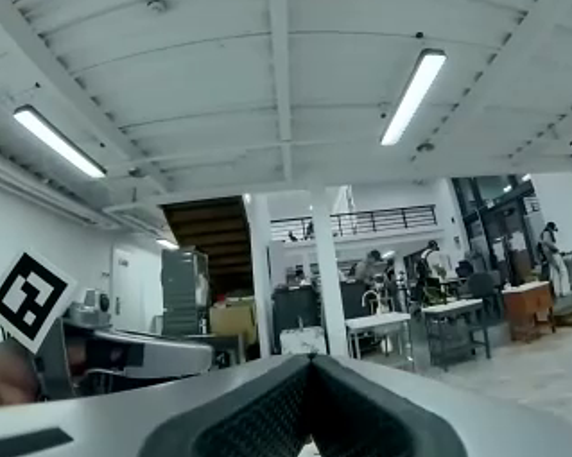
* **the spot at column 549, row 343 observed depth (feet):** 8.1
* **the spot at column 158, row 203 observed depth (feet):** 12.4
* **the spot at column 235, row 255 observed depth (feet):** 15.6
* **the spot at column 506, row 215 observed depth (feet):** 14.8
